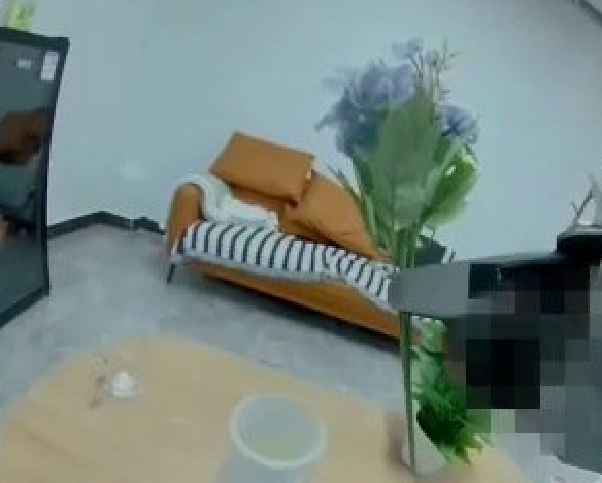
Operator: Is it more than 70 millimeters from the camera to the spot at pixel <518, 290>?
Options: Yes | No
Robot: Yes
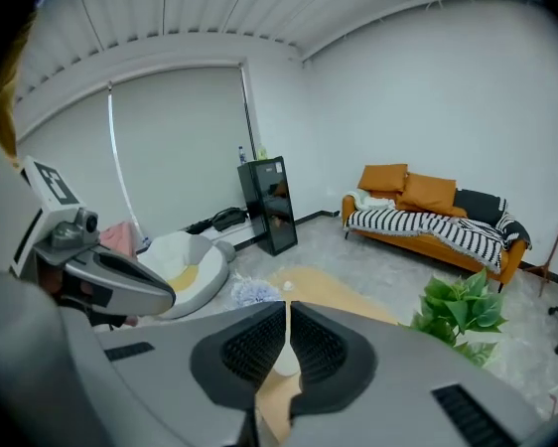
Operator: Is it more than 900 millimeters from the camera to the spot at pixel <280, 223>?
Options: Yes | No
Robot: Yes
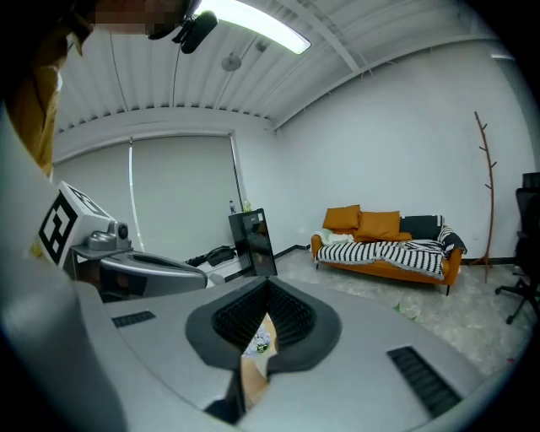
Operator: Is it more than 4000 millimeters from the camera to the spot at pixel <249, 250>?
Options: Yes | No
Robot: No
